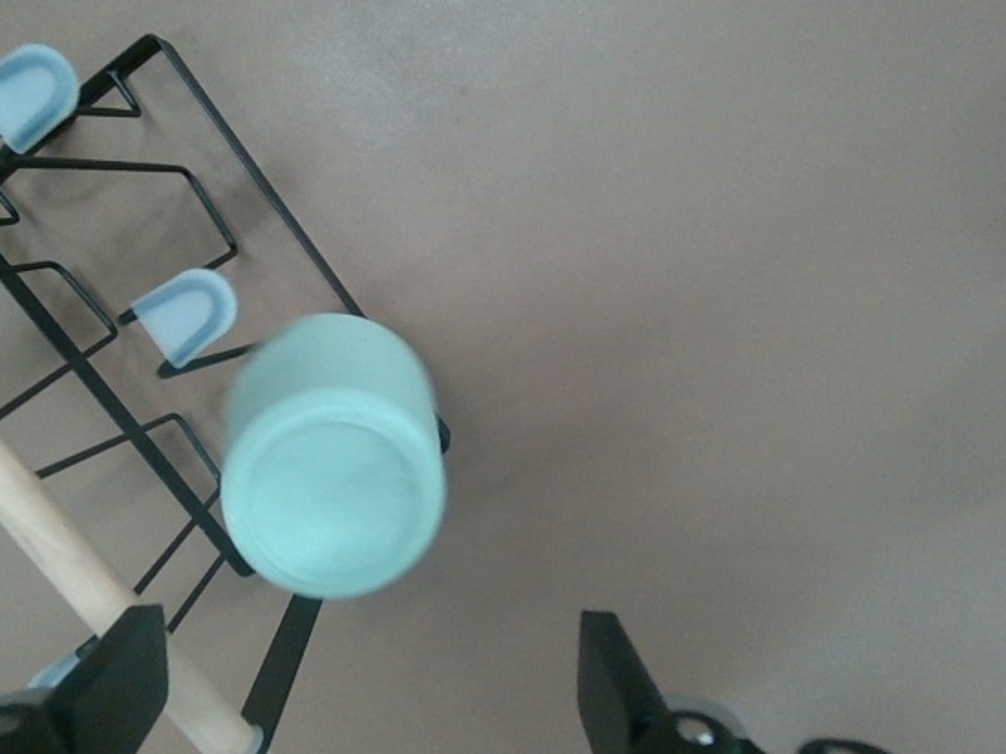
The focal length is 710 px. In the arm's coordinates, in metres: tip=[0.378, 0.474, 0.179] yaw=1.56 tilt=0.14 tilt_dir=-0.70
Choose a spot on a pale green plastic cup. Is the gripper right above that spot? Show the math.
Pale green plastic cup: pixel (333, 474)
Going straight down, the gripper lands at: (399, 540)
Gap right in the image ≈ -0.018 m
Gap up in the image ≈ 0.020 m
Image right, in the arm's axes = (cos(yaw), sin(yaw)) = (cos(1.56), sin(1.56)) = (0.011, 1.000)
Image up, in the arm's axes = (-sin(yaw), cos(yaw)) = (-1.000, 0.011)
Move = gap right × image right + gap up × image up = -0.018 × (0.011, 1.000) + 0.020 × (-1.000, 0.011) = (-0.020, -0.018) m
Goal = tip + move = (0.378, 0.474) + (-0.020, -0.018) = (0.358, 0.456) m
Length of the move = √((-0.020)² + (-0.018)²) = 0.027 m
Lined up (within 0.02 m)? 0.027 ≥ 0.02, so no
